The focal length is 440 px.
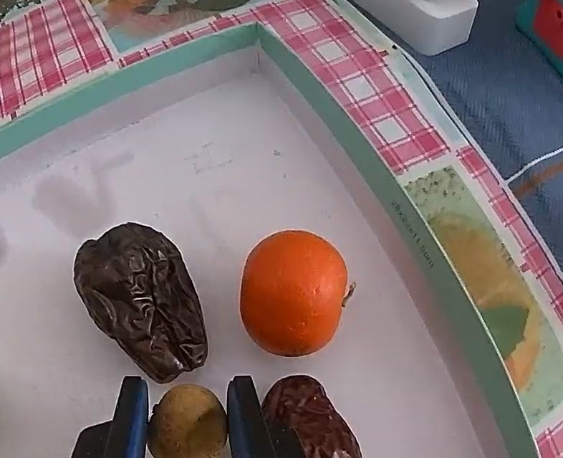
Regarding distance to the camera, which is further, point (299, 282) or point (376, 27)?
point (376, 27)

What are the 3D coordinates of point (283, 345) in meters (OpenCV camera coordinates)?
(0.001, 0.035, 0.130)

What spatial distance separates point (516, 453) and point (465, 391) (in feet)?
0.102

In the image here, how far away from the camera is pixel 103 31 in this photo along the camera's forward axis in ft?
0.741

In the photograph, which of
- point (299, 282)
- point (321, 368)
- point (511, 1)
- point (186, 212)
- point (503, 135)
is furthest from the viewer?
point (511, 1)

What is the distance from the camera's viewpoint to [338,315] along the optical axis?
5.15 inches

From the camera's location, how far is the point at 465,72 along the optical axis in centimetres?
22.1

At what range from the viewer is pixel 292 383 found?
12.9 cm

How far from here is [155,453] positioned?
0.109 metres

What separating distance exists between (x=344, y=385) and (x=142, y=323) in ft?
0.240

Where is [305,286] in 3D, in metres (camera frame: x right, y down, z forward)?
(0.007, 0.016, 0.126)

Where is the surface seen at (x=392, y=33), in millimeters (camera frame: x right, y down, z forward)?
(70, -114, 236)

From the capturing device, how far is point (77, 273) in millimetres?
132

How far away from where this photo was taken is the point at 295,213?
0.176m

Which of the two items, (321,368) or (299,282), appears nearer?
(299,282)

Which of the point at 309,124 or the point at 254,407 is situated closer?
the point at 254,407

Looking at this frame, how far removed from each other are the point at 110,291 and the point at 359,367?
90mm

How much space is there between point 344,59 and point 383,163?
89mm

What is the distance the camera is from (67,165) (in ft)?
0.608

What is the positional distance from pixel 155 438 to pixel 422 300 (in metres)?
0.104

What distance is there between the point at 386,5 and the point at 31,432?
0.278 m

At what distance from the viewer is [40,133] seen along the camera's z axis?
0.173 metres

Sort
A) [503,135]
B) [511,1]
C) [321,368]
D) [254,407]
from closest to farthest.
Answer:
[254,407] → [321,368] → [503,135] → [511,1]
